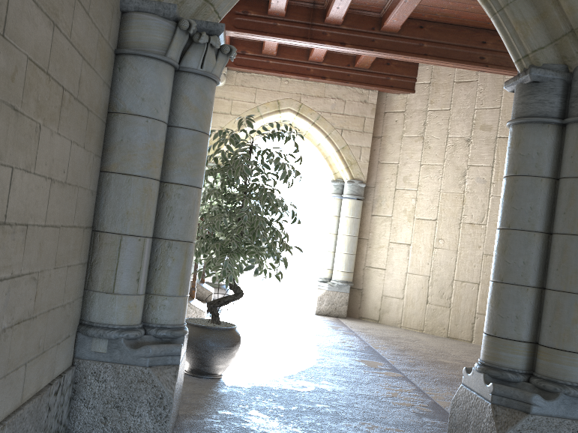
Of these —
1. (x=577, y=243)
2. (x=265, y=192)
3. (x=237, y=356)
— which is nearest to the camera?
(x=577, y=243)

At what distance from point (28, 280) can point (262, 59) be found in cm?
685

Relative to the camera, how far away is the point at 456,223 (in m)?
7.91

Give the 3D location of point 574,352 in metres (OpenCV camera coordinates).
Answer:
(1.14, 0.54, 2.69)

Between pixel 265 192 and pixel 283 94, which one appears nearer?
pixel 265 192

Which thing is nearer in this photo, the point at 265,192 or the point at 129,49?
the point at 129,49

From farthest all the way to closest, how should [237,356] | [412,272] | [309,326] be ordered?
1. [412,272]
2. [309,326]
3. [237,356]

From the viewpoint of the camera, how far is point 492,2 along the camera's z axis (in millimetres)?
2911

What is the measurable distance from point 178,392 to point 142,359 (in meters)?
0.38

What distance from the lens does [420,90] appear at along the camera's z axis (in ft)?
27.7

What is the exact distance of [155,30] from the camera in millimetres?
2580

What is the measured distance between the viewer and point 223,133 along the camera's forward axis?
4.09m

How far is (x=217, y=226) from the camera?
3.85m

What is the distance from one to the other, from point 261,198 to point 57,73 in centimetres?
208

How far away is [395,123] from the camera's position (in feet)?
28.2

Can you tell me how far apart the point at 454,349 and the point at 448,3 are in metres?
3.43

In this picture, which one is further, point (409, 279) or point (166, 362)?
point (409, 279)

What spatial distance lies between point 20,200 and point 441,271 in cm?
680

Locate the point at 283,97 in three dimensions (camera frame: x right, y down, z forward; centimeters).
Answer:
(-7, -152, 848)

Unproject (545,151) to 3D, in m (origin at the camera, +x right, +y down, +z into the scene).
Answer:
(1.07, -0.27, 2.84)

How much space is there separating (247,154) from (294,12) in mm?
3501

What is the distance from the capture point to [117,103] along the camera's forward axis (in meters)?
2.55

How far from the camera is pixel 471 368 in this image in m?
3.09
